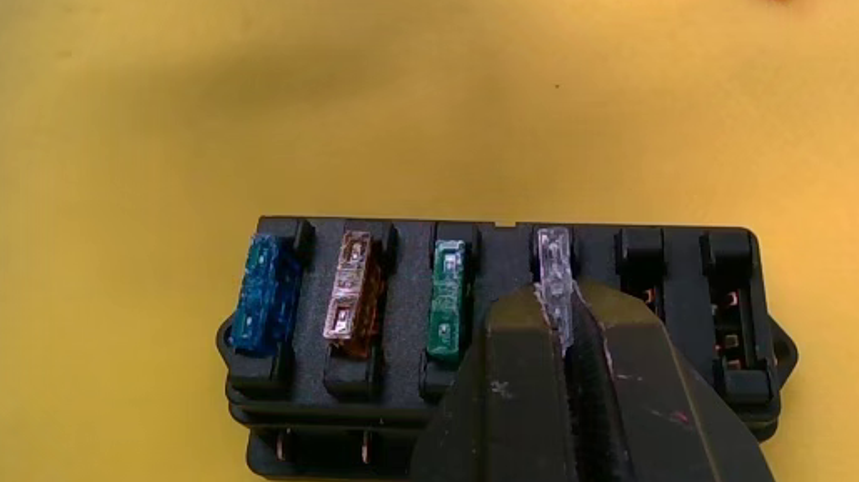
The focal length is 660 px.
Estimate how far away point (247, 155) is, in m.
0.157
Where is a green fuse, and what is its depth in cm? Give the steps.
Pixel: (449, 264)
Endpoints: (443, 361), (451, 241)
Size in the image = sqrt((451 - 443)^2 + (361 - 241)^2) = 120 px
True size ≈ 2.1 cm
Depth = focal length * true size / size in the image = 660 * 2.1 / 120 = 11.6 cm
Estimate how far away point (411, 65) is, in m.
0.168
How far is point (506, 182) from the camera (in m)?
0.155
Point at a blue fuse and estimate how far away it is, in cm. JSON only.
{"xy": [262, 322], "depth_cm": 11.3}
